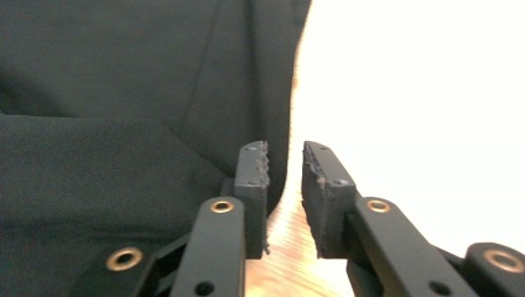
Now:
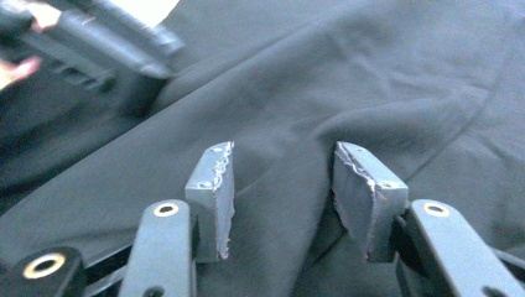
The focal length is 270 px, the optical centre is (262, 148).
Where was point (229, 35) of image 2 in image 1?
out of view
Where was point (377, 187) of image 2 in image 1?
moved
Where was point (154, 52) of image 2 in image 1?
out of view
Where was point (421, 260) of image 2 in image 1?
on the gripper
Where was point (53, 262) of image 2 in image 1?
on the gripper
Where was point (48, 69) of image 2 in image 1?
moved
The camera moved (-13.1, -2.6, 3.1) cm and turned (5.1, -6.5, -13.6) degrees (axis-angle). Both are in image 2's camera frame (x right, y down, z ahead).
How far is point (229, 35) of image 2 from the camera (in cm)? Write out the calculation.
In image 1: out of view, so can't triangulate
Estimated depth ≈ 17.2 cm
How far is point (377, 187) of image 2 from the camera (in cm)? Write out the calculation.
In image 1: it moved, so can't triangulate
Estimated depth ≈ 6.9 cm
